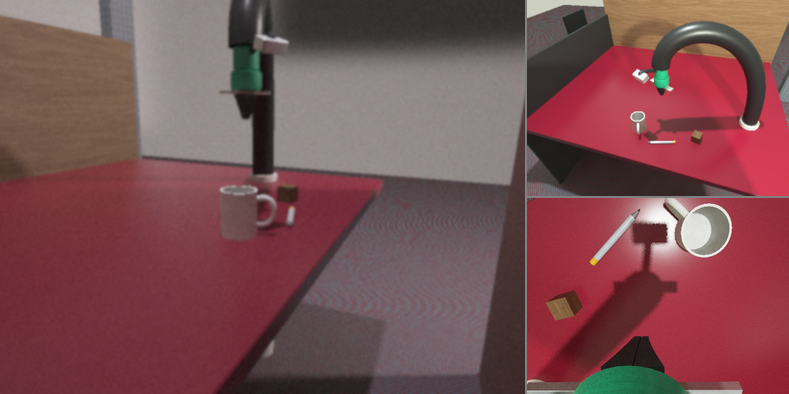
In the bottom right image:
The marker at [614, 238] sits 295 millimeters from the camera.
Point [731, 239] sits 308 millimeters from the camera.
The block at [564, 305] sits 311 millimeters from the camera.
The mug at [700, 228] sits 297 millimeters from the camera.
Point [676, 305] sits 354 millimeters from the camera.
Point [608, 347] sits 392 millimeters from the camera.
